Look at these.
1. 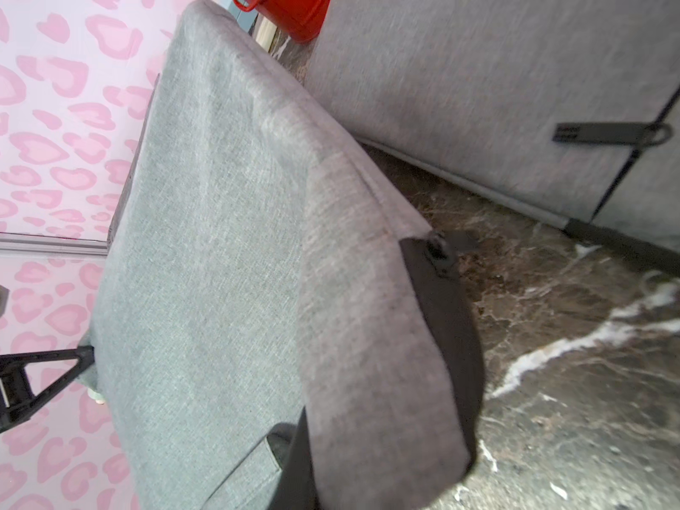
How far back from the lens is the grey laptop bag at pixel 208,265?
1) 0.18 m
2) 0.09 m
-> 1
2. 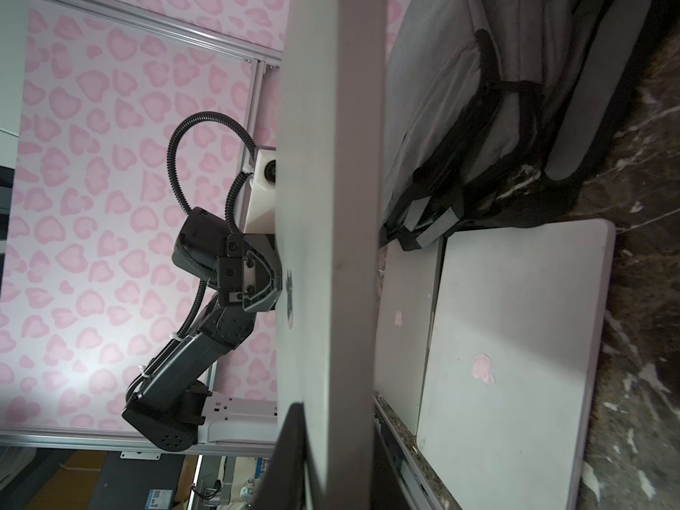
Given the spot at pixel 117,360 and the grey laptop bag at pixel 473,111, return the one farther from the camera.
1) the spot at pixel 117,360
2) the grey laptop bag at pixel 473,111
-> 1
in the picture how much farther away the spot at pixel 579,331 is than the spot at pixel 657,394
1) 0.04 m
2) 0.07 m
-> 1
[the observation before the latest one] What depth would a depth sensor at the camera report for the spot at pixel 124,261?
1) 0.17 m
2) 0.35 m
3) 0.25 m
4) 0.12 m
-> 3
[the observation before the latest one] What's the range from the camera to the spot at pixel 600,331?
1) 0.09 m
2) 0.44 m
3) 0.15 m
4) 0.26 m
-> 3
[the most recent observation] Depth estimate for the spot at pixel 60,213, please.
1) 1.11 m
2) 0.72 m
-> 2
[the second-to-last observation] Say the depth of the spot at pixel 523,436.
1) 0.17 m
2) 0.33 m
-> 1
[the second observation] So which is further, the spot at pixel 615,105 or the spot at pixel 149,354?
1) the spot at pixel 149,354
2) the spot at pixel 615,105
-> 1
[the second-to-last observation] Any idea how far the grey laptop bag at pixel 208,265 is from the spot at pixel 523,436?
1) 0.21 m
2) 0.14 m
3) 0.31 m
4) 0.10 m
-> 1
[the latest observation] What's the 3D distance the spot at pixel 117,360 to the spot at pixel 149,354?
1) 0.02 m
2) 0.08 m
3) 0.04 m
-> 2
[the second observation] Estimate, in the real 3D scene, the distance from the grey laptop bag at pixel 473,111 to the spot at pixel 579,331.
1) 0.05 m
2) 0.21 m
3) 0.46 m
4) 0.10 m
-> 2
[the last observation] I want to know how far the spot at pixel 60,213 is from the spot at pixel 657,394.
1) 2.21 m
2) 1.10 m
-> 2
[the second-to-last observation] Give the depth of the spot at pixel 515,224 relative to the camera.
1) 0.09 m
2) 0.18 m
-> 2
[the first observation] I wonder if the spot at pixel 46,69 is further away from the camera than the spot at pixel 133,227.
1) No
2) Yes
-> 2
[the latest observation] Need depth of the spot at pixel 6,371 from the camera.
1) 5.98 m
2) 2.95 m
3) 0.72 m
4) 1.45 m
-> 3
